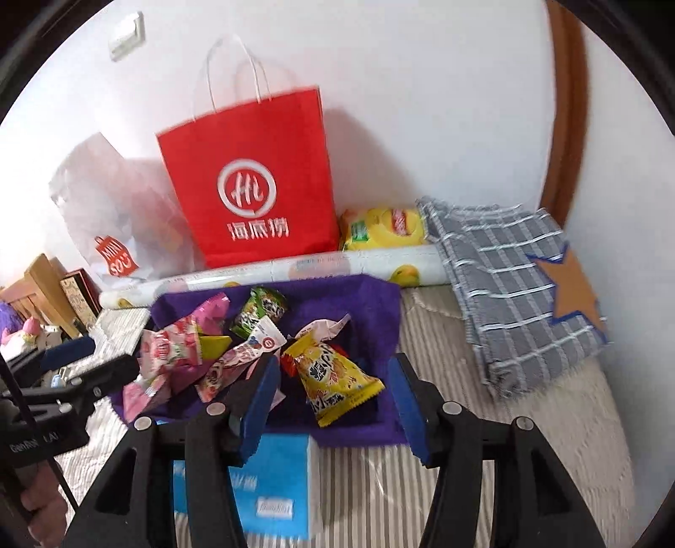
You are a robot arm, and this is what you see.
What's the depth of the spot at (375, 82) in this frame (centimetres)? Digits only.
29.7
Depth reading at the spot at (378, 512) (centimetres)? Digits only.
16.2
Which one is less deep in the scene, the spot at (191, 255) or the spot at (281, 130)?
spot at (281, 130)
